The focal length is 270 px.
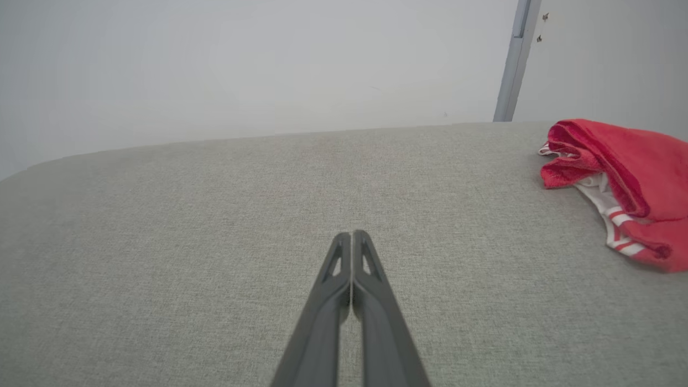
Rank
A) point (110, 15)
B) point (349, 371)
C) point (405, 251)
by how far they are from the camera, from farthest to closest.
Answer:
point (110, 15), point (405, 251), point (349, 371)

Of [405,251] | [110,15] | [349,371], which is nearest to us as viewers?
[349,371]

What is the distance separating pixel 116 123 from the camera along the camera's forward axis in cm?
62.5

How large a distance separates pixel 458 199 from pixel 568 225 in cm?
8.7

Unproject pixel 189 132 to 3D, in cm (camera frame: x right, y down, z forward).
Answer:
(-36.3, -14.3, 63.8)

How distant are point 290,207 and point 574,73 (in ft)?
2.190

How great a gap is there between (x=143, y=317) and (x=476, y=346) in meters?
0.227

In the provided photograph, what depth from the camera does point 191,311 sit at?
0.638 ft

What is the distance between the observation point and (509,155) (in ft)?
1.025

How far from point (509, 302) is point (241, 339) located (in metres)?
0.176

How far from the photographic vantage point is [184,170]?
35.6cm

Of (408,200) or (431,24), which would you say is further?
(431,24)

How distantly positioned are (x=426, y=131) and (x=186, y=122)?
54.0cm

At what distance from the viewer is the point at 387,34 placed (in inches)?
20.31

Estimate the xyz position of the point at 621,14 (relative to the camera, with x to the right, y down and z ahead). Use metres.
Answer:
(0.539, -0.347, 0.487)

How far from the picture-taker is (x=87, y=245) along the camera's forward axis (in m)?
0.261

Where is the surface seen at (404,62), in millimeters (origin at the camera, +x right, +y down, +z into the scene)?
(122, -265, 544)

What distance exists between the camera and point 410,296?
0.607ft

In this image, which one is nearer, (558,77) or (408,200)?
(408,200)

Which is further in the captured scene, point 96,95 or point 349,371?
point 96,95

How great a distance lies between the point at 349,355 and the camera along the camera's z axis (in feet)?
0.511

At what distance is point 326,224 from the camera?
0.243m

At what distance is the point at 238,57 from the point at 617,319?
0.644 metres
